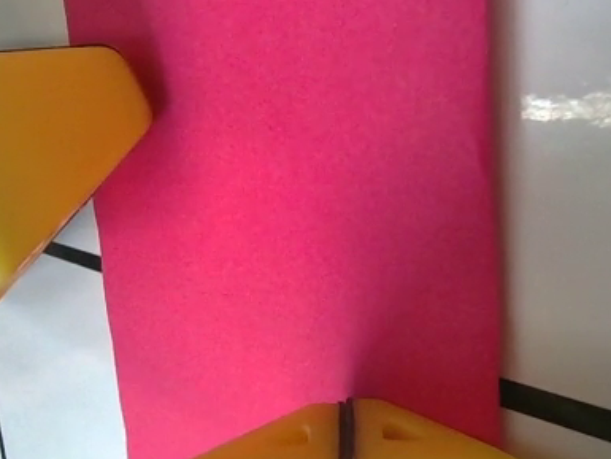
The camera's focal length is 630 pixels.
Operator: What depth does the camera see the spot at pixel column 511, row 121 at in cm? No need to be exact.
Robot: 7 cm from the camera.
Operator: Out of the spot at pixel column 99, row 123 and the spot at pixel column 505, row 219, which is closer in?
Robot: Should be the spot at pixel column 505, row 219.
Operator: I want to know how far the paper at column 289, row 105 is from the camera. Report lengths in cm. No need to be exact.
Robot: That's 9 cm.
Operator: Is the spot at pixel column 456, row 162 more than 4 cm from where the picture was taken? (Y/N)
Robot: Y.
